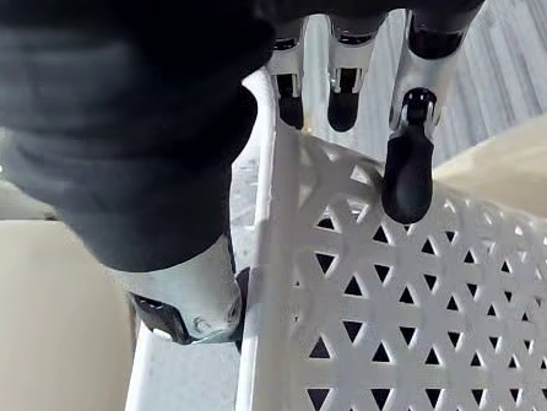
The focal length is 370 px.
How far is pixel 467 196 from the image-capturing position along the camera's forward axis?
0.145 m

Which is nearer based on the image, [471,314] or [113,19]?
[113,19]

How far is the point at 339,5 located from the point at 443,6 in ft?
0.080

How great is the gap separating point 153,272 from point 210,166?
0.075ft

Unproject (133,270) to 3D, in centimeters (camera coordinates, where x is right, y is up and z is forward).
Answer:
(-2.3, -1.1, 6.5)

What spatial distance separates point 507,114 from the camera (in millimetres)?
628

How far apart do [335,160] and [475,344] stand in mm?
87

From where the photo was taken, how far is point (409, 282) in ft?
0.410

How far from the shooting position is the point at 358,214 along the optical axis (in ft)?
0.408

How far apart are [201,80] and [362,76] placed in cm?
12.2

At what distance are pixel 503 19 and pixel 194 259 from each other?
83.5 centimetres

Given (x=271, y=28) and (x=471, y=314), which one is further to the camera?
(x=471, y=314)

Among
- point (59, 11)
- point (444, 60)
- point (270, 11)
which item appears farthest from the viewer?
point (444, 60)

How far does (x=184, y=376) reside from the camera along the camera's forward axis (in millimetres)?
291

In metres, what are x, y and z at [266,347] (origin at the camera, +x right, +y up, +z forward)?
(-0.001, -0.034, 0.089)

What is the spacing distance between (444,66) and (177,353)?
274mm

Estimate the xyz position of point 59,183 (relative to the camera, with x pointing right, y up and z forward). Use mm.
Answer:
(-28, 3, 52)

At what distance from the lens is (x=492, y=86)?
2.187ft

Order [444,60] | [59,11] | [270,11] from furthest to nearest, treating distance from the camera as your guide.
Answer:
[444,60], [270,11], [59,11]

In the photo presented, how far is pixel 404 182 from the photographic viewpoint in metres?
0.118

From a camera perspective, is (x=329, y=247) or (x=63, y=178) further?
(x=329, y=247)

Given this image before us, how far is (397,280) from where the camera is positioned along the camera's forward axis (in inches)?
4.86

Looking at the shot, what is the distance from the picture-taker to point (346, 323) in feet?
0.363
